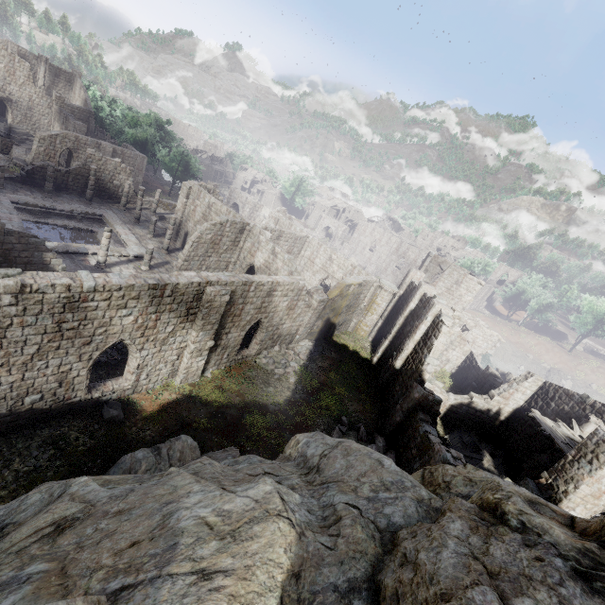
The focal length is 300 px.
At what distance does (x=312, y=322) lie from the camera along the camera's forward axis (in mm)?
24344

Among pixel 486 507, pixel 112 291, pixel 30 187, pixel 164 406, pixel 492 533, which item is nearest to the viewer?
pixel 492 533

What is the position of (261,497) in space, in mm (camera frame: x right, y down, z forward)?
(-591, 2806, 4348)

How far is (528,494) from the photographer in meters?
4.18

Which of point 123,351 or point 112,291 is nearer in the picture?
point 112,291

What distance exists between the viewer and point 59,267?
18453mm

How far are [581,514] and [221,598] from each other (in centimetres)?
1666

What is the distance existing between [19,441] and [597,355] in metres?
90.5

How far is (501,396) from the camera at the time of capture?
73.8ft

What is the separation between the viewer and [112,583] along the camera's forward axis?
122 inches

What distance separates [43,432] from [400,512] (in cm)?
1404

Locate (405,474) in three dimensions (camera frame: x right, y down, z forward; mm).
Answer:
(1997, 3341, 5891)

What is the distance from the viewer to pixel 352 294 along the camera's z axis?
2667cm

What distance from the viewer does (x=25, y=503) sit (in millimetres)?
4328

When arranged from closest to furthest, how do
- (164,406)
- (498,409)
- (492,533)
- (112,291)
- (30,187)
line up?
(492,533) → (112,291) → (164,406) → (498,409) → (30,187)

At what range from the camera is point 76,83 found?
57.7 m

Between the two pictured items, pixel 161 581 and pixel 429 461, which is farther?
pixel 429 461

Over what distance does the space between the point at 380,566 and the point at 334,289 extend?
852 inches

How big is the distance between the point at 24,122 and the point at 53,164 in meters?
35.1

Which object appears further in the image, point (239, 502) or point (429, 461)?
point (429, 461)

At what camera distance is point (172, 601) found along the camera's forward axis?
9.70ft

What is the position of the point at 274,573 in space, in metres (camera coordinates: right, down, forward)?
(-0.32, 3.07, 3.43)

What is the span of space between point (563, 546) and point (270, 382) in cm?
1757
